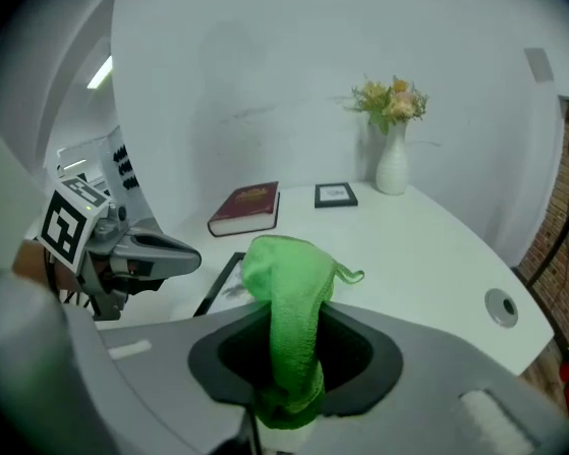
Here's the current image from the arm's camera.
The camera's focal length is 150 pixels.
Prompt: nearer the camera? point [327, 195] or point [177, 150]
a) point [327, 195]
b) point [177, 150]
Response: a) point [327, 195]

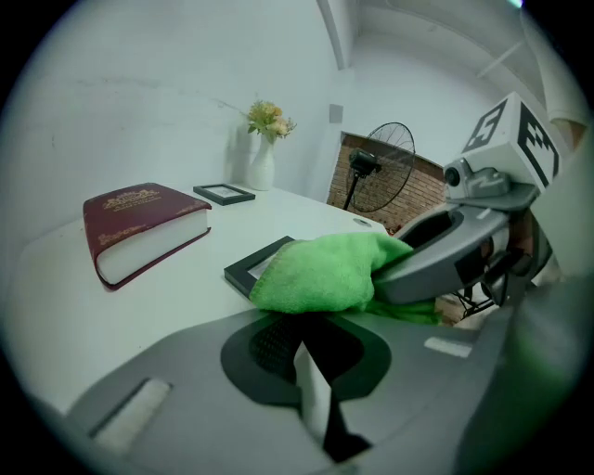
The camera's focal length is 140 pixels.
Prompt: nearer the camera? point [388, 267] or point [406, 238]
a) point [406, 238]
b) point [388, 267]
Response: b) point [388, 267]

